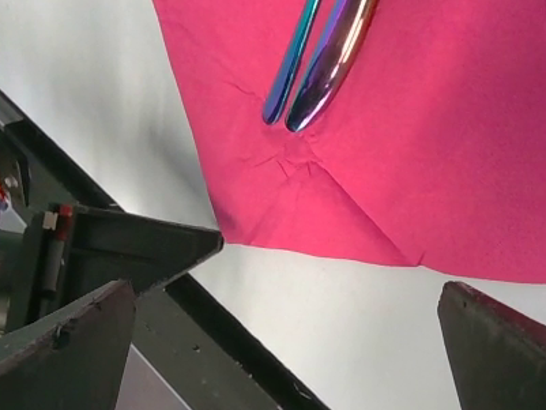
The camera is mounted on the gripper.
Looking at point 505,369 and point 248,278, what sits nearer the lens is point 505,369.
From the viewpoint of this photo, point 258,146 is 11.1 inches away.
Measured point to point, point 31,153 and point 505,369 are 19.7 inches apart.
